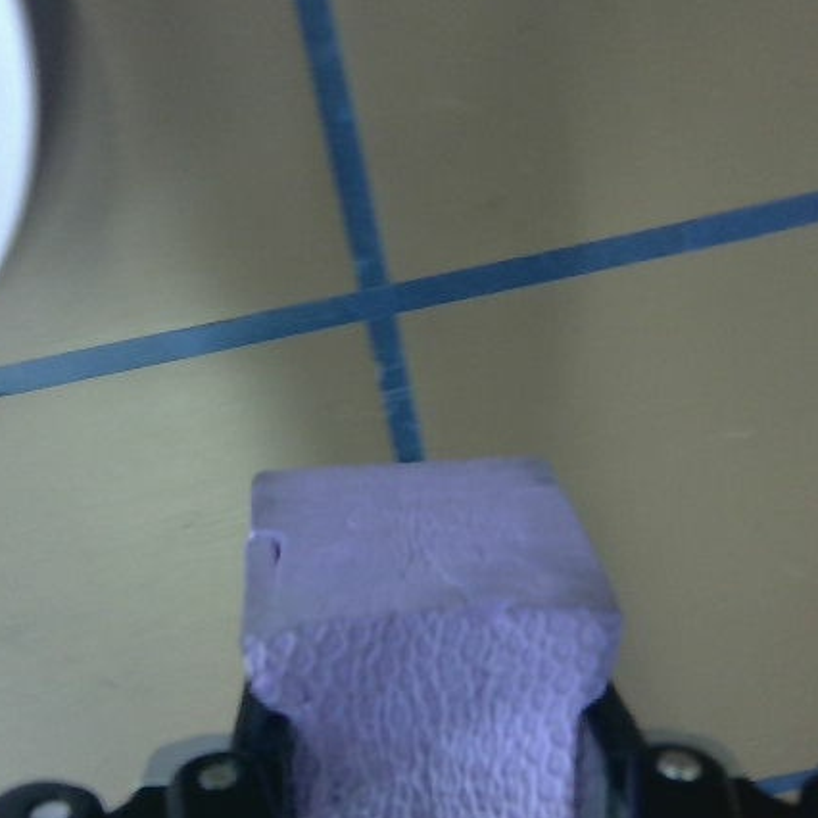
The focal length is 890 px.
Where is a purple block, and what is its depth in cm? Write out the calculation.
Location: (434, 619)
Edge pixels: (244, 644), (615, 644)
Size in the image = 615 − 244 = 371 px
Physical size ≈ 5.2 cm
Depth = focal length × physical size ÷ size in the image = 890 × 5.2 ÷ 371 = 12.5 cm
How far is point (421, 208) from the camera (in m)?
0.265
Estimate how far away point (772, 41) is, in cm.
25.2
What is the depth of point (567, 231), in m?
0.270
